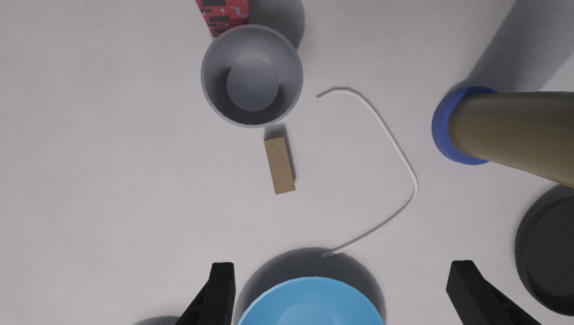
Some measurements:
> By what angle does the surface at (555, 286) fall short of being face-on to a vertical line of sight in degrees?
0°
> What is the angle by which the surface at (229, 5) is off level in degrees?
90°
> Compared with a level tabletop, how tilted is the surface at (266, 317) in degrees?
33°
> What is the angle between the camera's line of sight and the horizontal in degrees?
82°
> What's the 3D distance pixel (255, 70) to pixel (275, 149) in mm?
92 millimeters
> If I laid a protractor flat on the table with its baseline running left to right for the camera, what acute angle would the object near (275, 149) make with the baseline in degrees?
78°
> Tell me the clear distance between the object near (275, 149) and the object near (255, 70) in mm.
25 millimeters
